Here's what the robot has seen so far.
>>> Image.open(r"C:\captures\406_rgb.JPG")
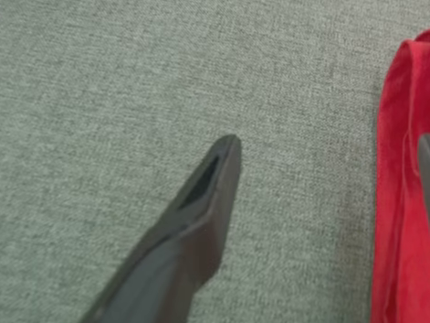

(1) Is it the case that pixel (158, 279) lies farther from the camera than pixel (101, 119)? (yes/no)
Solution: No
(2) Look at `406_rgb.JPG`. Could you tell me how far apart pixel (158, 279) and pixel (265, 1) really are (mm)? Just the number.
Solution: 133
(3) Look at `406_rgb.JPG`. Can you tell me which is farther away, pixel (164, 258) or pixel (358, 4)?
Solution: pixel (358, 4)
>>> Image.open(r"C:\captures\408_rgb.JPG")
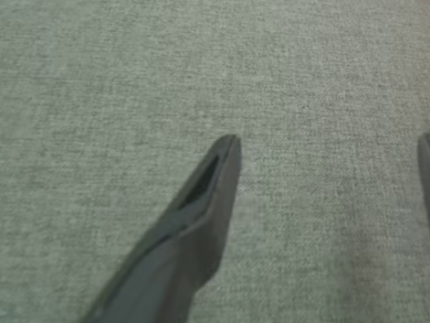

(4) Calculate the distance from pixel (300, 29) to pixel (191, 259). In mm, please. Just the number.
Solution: 133
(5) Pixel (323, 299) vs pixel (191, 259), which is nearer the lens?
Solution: pixel (191, 259)
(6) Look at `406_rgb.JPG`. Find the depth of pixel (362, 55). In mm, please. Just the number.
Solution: 163
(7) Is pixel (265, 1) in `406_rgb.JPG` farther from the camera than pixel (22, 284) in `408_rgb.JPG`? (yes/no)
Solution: Yes
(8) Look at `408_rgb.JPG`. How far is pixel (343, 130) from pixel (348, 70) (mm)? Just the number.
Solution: 33
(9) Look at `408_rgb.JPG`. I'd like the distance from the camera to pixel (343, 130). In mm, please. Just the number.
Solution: 154
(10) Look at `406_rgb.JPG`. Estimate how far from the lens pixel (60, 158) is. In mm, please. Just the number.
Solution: 143
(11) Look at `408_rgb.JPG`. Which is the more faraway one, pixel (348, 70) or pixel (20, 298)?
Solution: pixel (348, 70)
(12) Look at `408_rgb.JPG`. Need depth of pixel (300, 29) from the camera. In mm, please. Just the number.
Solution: 187
